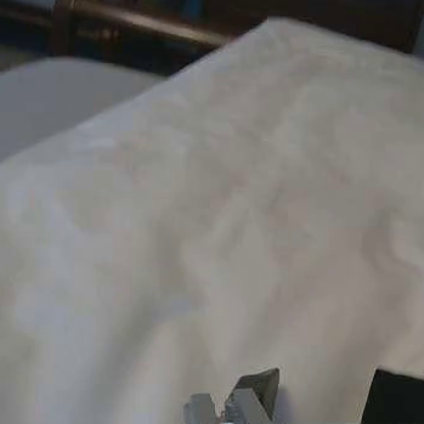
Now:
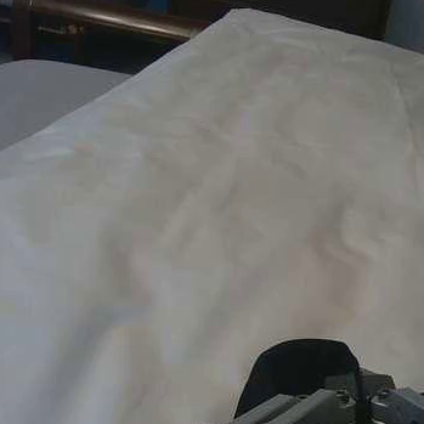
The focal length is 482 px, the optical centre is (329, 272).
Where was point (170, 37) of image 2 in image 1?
[203, 42]
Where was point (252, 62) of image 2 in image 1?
[291, 70]
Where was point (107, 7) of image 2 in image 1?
[147, 12]
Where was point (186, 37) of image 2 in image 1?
[220, 42]
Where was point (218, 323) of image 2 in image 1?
[270, 326]
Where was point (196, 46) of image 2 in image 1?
[234, 52]
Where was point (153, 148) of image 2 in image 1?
[198, 146]
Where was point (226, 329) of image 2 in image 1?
[278, 333]
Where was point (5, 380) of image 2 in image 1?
[53, 370]
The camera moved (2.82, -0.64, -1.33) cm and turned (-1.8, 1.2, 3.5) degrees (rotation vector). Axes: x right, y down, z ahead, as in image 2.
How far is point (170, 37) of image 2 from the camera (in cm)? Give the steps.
In image 1: (203, 42)
Lens distortion: small
Corrected for the turn = (203, 42) rotated by (1.8, -1.2, -3.5) degrees = (175, 30)
Shift in y = 30 − 37 = -7 px, too small to triangulate
Depth by eye ≈ 121.0 cm
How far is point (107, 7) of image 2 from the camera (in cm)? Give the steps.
In image 1: (147, 12)
Lens distortion: small
Corrected for the turn = (147, 12) rotated by (1.8, -1.2, -3.5) degrees = (116, 2)
Shift in x = 116 − 107 = 9 px, too small to triangulate
Depth by eye ≈ 122.9 cm
